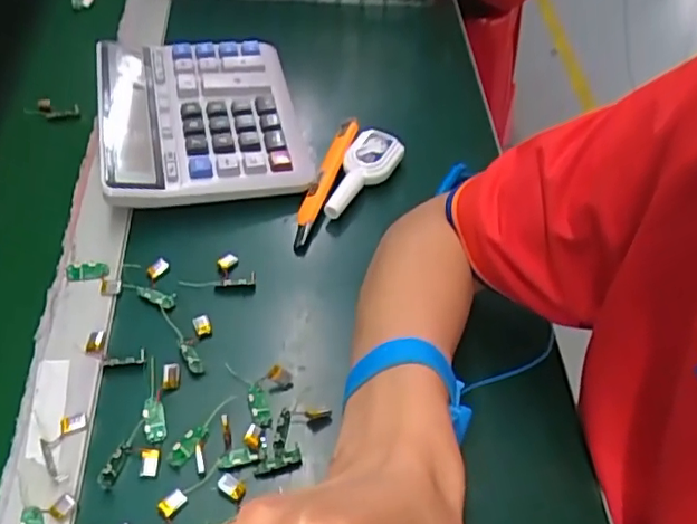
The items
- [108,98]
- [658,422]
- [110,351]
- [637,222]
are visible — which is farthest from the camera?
[108,98]

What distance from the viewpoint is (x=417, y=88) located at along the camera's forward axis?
79.0cm

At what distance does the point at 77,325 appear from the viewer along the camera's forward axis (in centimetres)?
43.7

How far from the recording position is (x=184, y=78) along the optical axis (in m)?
0.546

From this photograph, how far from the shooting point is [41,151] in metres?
0.627

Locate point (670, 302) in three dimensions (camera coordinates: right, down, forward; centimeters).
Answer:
(14.3, 1.8, 28.9)

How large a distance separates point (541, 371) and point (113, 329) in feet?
0.908

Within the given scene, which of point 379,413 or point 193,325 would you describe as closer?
point 379,413

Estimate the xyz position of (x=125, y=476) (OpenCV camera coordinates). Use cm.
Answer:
(-13.0, 12.5, 38.0)

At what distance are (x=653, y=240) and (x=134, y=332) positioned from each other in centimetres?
31.6

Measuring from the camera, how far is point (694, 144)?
260mm

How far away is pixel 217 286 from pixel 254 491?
0.476 ft

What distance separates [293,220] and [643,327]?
0.269 meters

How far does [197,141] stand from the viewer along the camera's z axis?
0.504 metres

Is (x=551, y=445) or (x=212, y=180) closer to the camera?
(x=551, y=445)

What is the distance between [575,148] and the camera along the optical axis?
1.057ft

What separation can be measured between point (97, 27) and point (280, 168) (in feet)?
1.390

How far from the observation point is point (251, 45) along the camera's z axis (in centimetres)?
56.9

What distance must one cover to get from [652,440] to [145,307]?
1.049 feet

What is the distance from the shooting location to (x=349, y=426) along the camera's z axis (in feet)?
0.877

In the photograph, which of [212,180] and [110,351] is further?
[212,180]

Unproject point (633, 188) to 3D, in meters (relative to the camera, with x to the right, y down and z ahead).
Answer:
(0.123, -0.032, 0.283)

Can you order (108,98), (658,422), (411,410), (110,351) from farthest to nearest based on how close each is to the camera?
1. (108,98)
2. (110,351)
3. (658,422)
4. (411,410)
